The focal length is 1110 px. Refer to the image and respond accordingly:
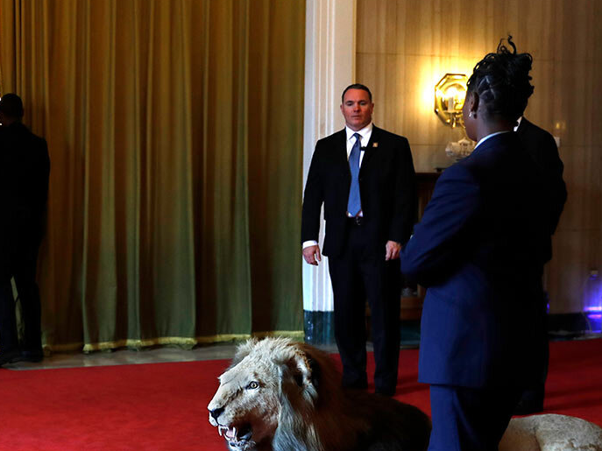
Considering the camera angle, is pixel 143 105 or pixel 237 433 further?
pixel 143 105

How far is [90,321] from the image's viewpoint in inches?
320

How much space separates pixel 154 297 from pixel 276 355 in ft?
14.6

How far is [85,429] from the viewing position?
5632 mm

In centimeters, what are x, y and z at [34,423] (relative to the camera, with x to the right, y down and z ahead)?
(-140, 104, 574)

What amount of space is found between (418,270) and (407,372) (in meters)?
4.69

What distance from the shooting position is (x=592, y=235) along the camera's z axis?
989 cm

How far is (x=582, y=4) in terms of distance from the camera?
9749mm

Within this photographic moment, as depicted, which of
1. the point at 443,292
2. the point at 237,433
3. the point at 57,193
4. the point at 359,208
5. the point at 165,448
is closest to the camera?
the point at 443,292

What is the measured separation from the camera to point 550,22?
9.60 meters

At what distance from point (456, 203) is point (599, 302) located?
7355 millimetres

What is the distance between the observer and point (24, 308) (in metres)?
7.60

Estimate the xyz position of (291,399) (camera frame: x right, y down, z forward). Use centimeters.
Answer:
(-4, 62, 396)

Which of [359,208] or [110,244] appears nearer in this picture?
[359,208]

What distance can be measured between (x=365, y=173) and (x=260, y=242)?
7.31ft

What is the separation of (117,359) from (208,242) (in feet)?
4.19

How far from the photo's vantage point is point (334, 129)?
8541 mm

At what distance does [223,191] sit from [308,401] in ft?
15.5

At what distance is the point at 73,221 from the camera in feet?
26.5

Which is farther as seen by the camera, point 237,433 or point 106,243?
point 106,243

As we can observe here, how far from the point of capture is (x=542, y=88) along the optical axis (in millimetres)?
9579

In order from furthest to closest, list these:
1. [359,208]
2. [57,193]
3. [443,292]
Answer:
[57,193] → [359,208] → [443,292]

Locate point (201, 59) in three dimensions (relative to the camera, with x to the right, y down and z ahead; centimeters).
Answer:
(-75, -126, 844)
